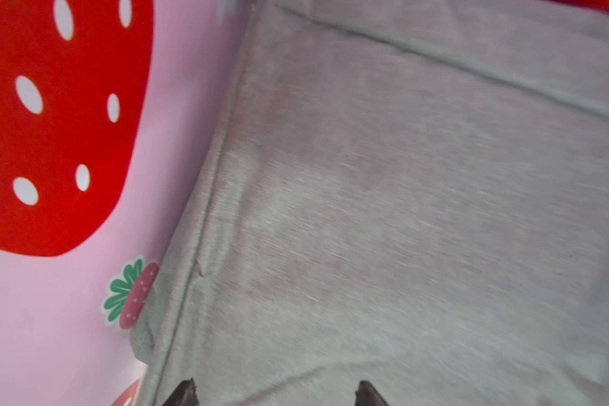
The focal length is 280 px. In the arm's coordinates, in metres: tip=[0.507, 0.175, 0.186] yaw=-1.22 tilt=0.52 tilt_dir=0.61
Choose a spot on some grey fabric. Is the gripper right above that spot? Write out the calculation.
Grey fabric: pixel (426, 237)
Spot straight below the gripper: (300, 316)
Offset right in the picture ~ 0.078 m
Offset up in the picture ~ 0.047 m
Picture right, in the arm's axes = (cos(yaw), sin(yaw)) = (cos(-1.22), sin(-1.22)) = (0.344, -0.939)
Picture up, in the arm's axes = (-sin(yaw), cos(yaw)) = (0.939, 0.344)
Move = offset right * picture right + offset up * picture up = 0.078 * (0.344, -0.939) + 0.047 * (0.939, 0.344) = (0.071, -0.057) m
Target = tip + move = (0.507, 0.175) + (0.071, -0.057) = (0.578, 0.118) m
Distance to move = sqrt(0.071**2 + (-0.057)**2) = 0.091 m
Lined up (within 0.02 m)? 0.091 >= 0.02, so no
